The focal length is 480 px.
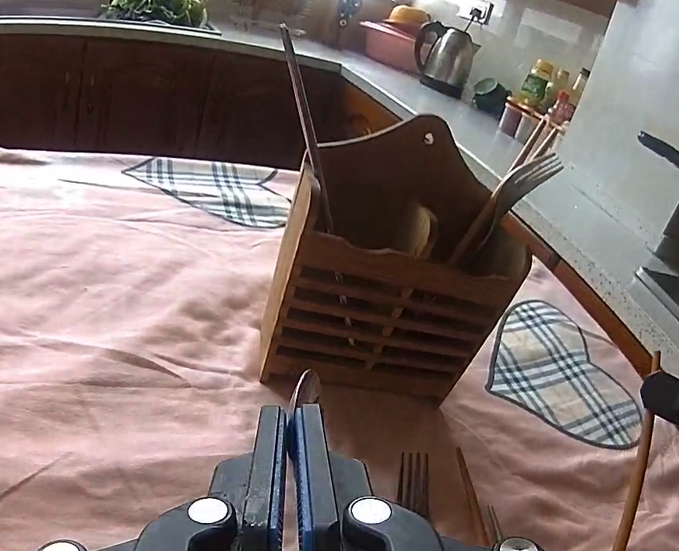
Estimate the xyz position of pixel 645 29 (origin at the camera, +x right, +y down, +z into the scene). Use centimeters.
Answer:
(66.1, -51.9, 76.6)

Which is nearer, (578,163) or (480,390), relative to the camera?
(480,390)

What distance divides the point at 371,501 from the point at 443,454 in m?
0.253

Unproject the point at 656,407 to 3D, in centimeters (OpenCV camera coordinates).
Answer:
(14.5, 5.7, 17.8)

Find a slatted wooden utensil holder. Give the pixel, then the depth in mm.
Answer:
(389, 299), 286 mm

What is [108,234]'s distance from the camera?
38.2 centimetres

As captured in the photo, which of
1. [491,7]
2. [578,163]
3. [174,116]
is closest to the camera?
[578,163]

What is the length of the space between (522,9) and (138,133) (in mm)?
1297

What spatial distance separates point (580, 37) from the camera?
1.161 meters

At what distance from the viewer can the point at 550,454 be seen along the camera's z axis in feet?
1.107

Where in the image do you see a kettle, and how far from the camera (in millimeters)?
(448,50), 1408 millimeters

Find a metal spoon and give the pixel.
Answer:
(307, 388)

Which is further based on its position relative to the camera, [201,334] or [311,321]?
[201,334]

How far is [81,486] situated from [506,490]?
10.61 inches

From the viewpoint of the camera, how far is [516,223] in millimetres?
727

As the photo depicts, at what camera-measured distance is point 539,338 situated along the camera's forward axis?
468 millimetres

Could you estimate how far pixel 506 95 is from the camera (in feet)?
4.551

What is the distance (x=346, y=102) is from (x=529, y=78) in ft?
1.885

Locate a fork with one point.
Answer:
(412, 480)

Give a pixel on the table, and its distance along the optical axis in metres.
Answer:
(36,330), 0.271 metres

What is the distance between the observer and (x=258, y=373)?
1.047 feet

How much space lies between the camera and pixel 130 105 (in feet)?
3.811

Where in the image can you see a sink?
(35, 11)
